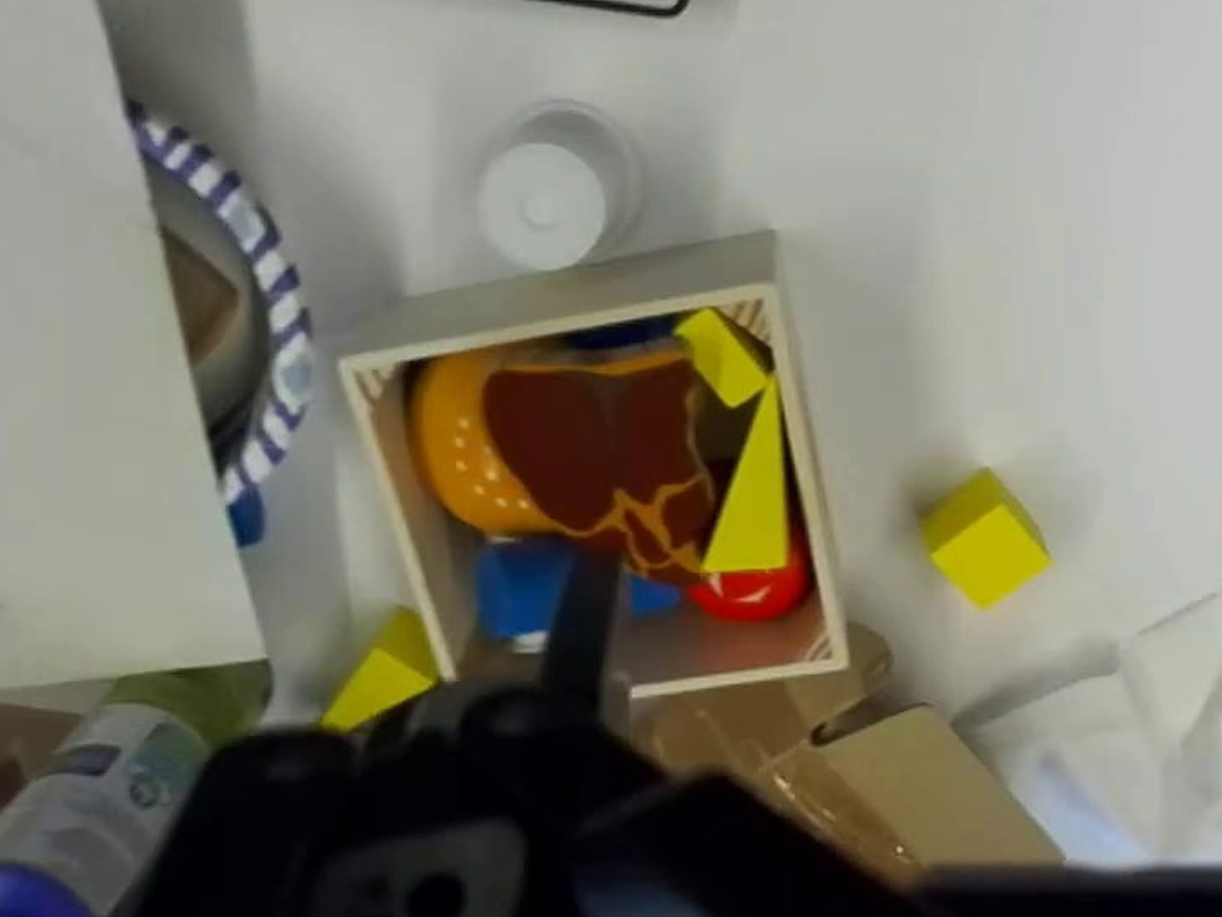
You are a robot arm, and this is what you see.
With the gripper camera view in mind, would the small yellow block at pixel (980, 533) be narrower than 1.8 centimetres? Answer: no
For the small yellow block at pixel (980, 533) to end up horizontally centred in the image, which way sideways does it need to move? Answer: left
